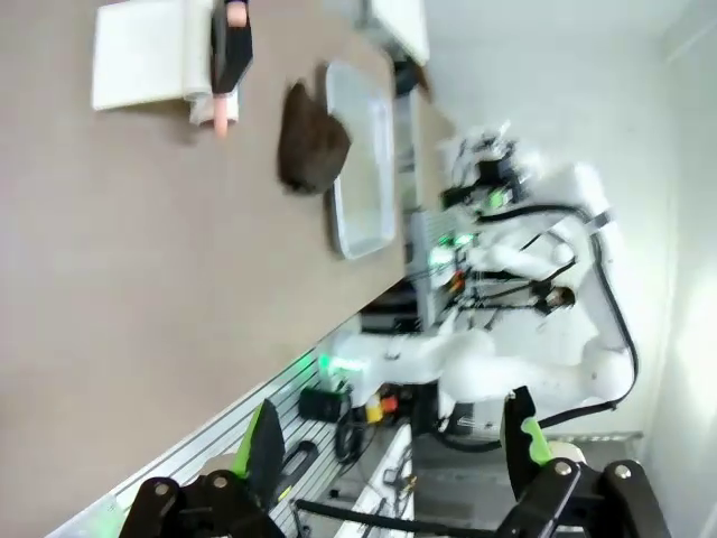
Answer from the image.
In three-dimensional space, how far apart are pixel 461,287 and the cloth at 312,139?
That's roughly 2.05 meters.
Identify the one closer to the camera: the cloth at 312,139 or pixel 244,109.
Pixel 244,109.
Now find how far pixel 280,309 is from pixel 678,278.
Close to 3.82 meters.
